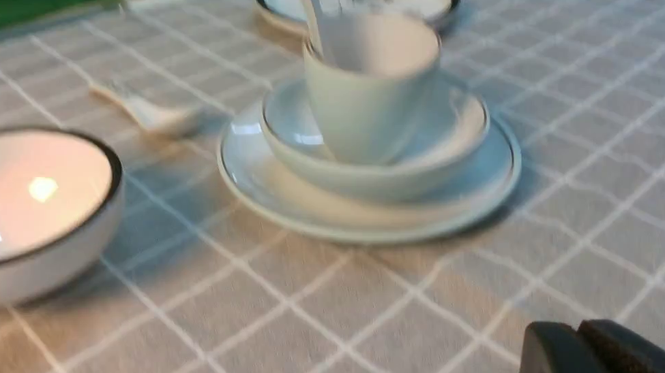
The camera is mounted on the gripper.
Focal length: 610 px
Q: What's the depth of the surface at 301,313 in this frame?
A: ~29.1 cm
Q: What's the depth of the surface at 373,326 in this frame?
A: ~28.5 cm
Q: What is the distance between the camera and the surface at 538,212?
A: ~35.5 cm
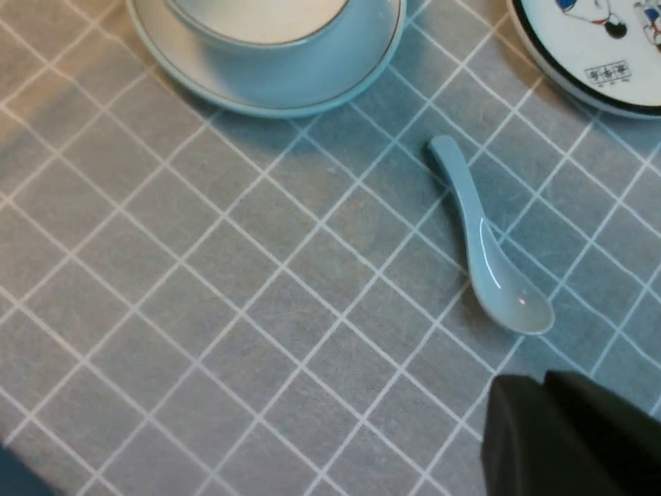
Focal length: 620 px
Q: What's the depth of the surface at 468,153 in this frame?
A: ~43.2 cm
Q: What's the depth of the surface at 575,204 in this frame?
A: ~44.0 cm
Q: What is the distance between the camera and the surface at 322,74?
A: ~40.7 cm
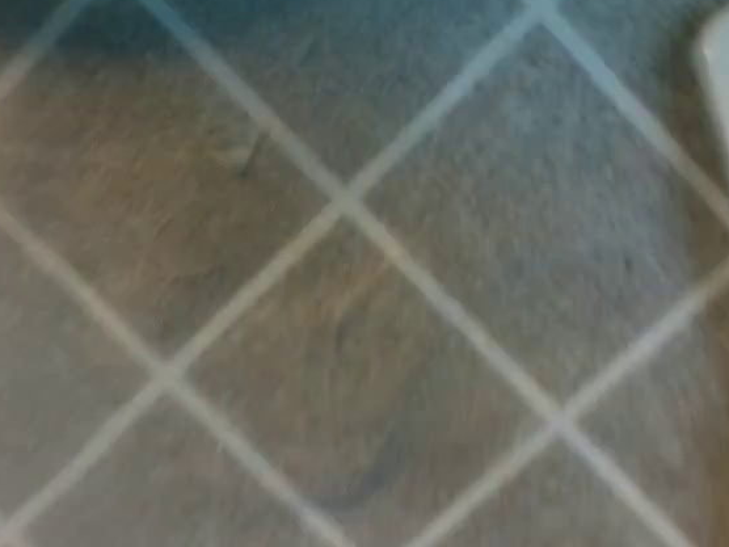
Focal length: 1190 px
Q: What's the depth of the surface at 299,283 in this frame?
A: ~18.3 cm
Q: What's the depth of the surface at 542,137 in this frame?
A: ~17.9 cm
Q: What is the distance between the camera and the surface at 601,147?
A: ~17.9 cm
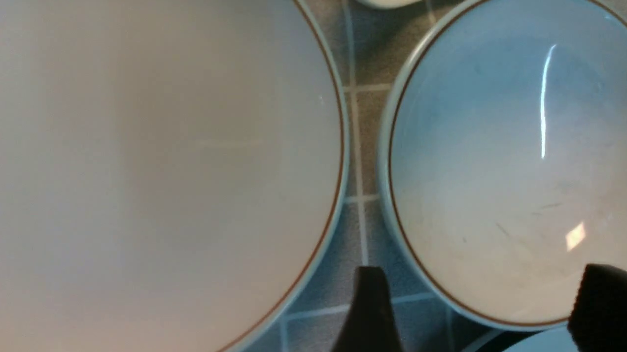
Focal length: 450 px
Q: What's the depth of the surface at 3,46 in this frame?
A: ~16.3 cm
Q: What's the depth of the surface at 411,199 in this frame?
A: ~19.0 cm
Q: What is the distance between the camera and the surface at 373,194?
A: ~19.7 cm
